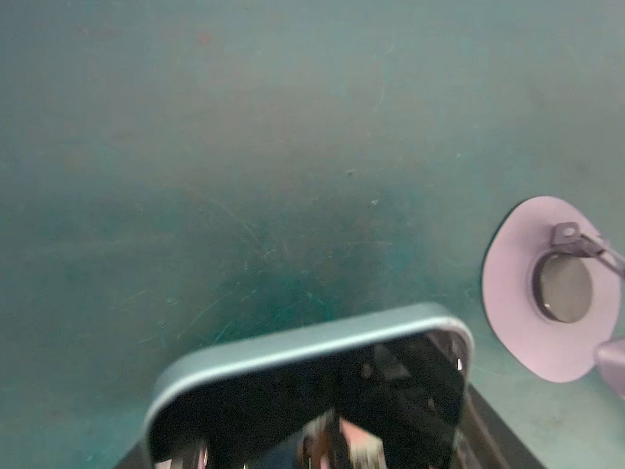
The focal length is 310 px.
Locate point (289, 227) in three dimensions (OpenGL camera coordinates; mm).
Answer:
(-10, 3, -135)

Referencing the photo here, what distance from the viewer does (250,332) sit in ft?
0.423

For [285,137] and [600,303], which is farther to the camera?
[600,303]

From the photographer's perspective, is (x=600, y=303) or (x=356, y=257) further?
(x=600, y=303)

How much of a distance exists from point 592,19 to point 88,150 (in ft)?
0.943

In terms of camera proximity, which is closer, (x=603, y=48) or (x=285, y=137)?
(x=285, y=137)

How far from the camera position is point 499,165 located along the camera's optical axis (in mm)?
159

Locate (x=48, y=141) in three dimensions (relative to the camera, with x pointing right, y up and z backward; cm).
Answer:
(-10.2, 3.4, -12.0)

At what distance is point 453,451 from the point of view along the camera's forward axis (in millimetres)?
76

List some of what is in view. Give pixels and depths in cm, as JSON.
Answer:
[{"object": "lavender stand", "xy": [552, 285], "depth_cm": 15.0}]

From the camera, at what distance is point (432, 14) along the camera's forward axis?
15.9cm

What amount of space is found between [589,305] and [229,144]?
0.195 m

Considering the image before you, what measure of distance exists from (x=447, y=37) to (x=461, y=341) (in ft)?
0.510

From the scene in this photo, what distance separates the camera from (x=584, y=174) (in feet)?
0.555

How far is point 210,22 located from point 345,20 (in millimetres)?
65

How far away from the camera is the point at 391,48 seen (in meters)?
0.152

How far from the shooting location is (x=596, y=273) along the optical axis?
0.534 feet

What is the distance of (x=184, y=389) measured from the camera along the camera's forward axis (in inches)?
2.49
